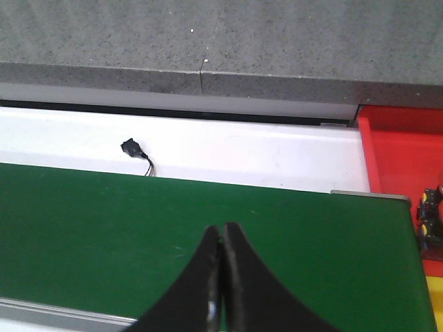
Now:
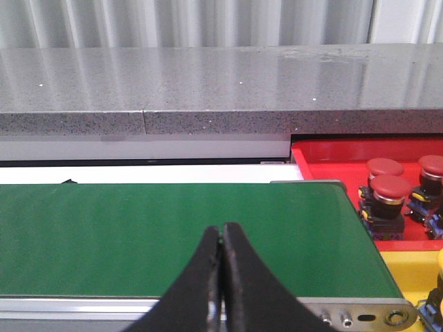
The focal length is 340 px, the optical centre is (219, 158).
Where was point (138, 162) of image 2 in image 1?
[194, 114]
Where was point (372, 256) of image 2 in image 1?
[421, 310]
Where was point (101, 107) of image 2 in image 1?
[156, 62]
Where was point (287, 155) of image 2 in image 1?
[351, 118]
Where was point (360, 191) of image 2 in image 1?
[425, 196]
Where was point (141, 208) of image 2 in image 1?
[203, 217]
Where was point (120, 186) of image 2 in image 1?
[182, 183]
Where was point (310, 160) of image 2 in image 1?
[376, 128]
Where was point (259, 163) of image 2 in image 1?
[318, 125]
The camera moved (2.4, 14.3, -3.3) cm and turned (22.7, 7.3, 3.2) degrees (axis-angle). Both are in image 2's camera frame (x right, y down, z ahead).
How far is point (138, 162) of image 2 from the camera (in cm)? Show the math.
In image 1: (194, 114)
Lens distortion: small
Without the rotation = (194, 114) rotated by (-22.7, -7.3, -3.2) degrees = (149, 255)
Parallax in y = 255 - 162 = 93 px
Pixels from centre = 255 - 158 = 97 px
Depth = (focal length · move down - pixels from centre · move ahead) / parallax = (340 · 14.3 - 97 · (-3.3)) / 93 = (4862 - (-320.1)) / 93 = 5182.1 / 93 = 55.7 cm
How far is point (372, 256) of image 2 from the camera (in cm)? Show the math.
In image 1: (421, 310)
Lens distortion: small
Without the rotation = (421, 310) rotated by (-22.7, -7.3, -3.2) degrees = (430, 481)
Parallax in y = 481 - 256 = 225 px
Pixels from centre = 481 - 158 = 323 px
Depth = (focal length · move down - pixels from centre · move ahead) / parallax = (340 · 14.3 - 323 · (-3.3)) / 225 = (4862 - (-1065.9)) / 225 = 5927.9 / 225 = 26.3 cm
